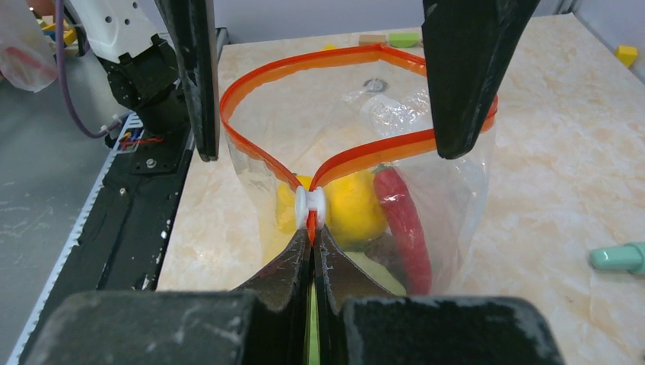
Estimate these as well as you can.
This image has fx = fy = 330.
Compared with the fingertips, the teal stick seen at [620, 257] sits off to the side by 301 millimeters right.
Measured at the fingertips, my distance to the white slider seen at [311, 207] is 27 millimeters.
